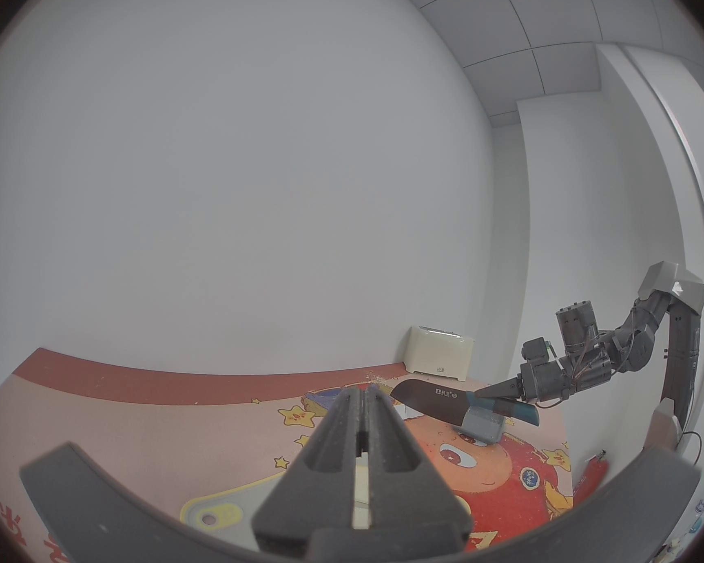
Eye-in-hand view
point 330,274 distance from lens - 21 in
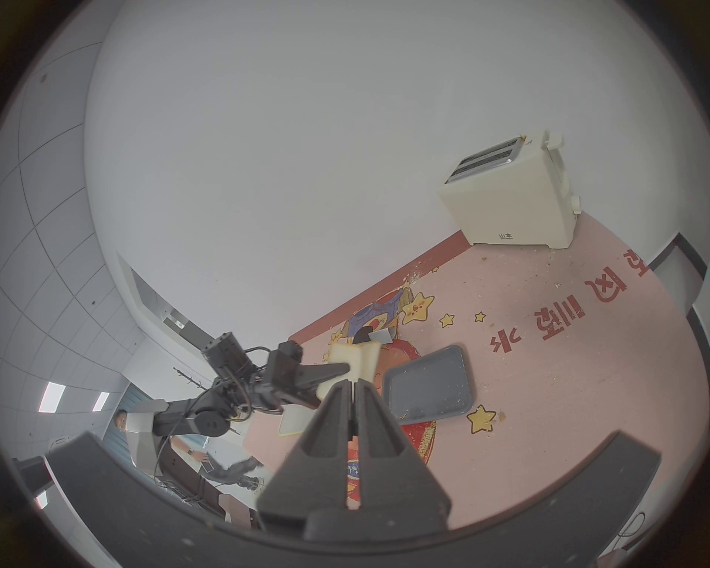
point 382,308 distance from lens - 21 in
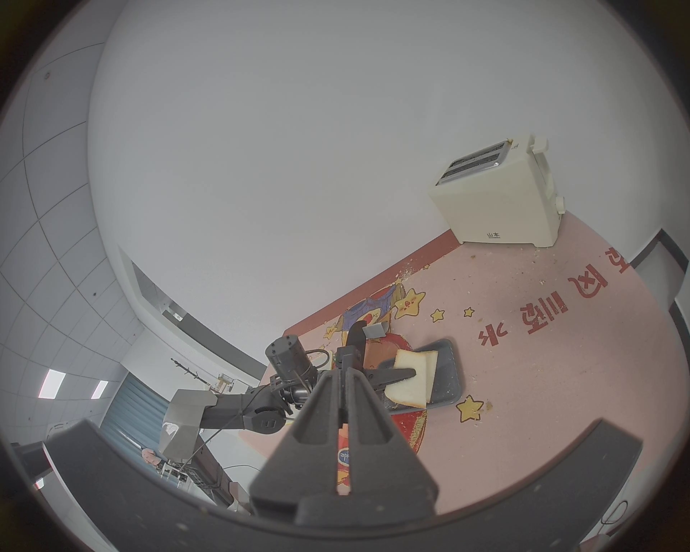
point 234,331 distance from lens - 50 in
